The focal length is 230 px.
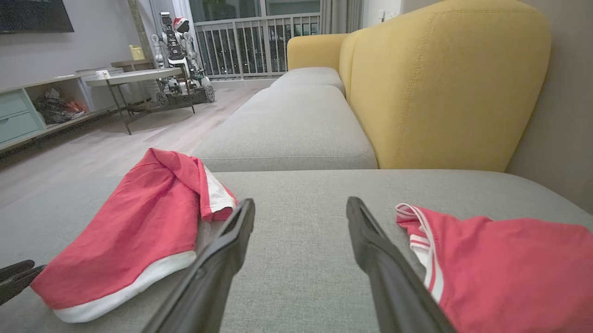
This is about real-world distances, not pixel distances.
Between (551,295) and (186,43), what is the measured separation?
308.4 cm

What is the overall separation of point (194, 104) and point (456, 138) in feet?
8.95

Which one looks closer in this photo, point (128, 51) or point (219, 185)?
point (219, 185)

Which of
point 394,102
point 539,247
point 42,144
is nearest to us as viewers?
point 539,247

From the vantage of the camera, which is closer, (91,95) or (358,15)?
(91,95)

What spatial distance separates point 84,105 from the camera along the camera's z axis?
1.97 m

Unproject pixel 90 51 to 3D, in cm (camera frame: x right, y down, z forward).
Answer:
(-207.3, -115.5, 221.0)

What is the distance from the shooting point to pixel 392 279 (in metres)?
0.07

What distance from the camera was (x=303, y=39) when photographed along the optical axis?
7.792ft

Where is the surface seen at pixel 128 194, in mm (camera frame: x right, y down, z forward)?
(-224, 38, 302)

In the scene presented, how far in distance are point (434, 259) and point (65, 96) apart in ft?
9.48

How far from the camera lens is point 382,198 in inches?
14.21

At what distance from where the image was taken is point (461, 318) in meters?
0.17

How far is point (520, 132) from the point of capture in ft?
1.59

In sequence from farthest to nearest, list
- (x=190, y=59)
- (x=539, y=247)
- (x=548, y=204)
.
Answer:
(x=190, y=59) → (x=548, y=204) → (x=539, y=247)

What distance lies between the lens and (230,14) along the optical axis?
3.26 metres

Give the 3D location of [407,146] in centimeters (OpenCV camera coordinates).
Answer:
(26.6, -4.7, 55.2)

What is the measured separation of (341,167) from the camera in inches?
24.42

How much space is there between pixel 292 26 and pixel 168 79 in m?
1.77

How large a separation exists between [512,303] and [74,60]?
3.17 metres

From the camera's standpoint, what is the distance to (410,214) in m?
0.29

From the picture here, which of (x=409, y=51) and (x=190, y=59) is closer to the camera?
(x=409, y=51)

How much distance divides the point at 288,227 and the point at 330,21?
3.27 m
